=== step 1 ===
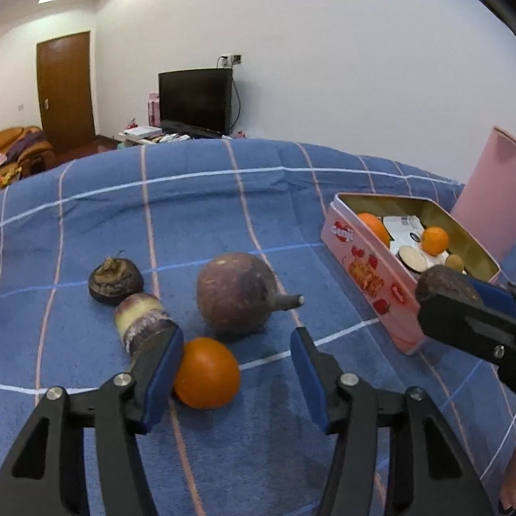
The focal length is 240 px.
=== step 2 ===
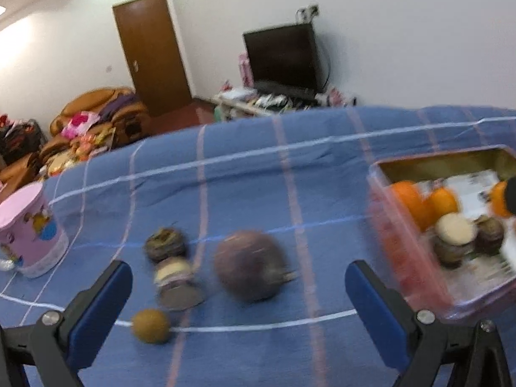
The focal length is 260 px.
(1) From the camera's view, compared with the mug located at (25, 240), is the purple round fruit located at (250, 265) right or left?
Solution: right
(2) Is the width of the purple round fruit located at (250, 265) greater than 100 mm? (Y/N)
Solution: N
